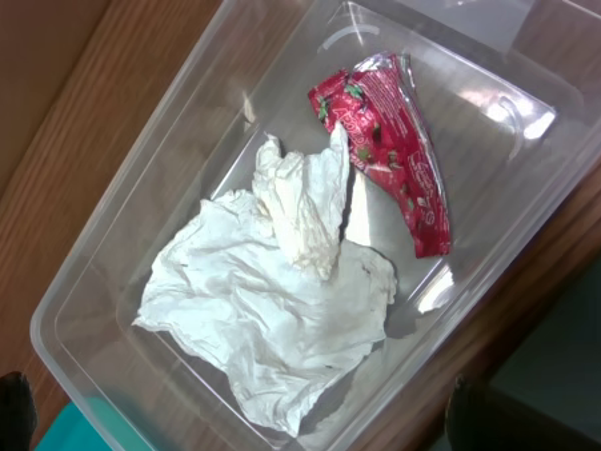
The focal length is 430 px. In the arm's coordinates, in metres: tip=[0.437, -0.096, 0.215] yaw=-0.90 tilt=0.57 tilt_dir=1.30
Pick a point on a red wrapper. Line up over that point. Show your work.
Red wrapper: pixel (363, 99)
Where the gripper would land: (350, 298)
Gap right in the picture ≈ 0.009 m
Gap up in the picture ≈ 0.132 m
Picture right, in the arm's axes = (cos(yaw), sin(yaw)) = (cos(-0.90), sin(-0.90)) = (0.622, -0.783)
Picture up, in the arm's axes = (-sin(yaw), cos(yaw)) = (0.783, 0.622)
Move = gap right · picture right + gap up · picture up = 0.009 · (0.622, -0.783) + 0.132 · (0.783, 0.622) = (0.109, 0.075) m
Target = tip + move = (0.437, -0.096) + (0.109, 0.075) = (0.546, -0.021) m
Distance to move = √(0.109² + 0.075²) = 0.132 m
Lined up before the move (within 0.02 m)? 0.132 ≥ 0.02, so no
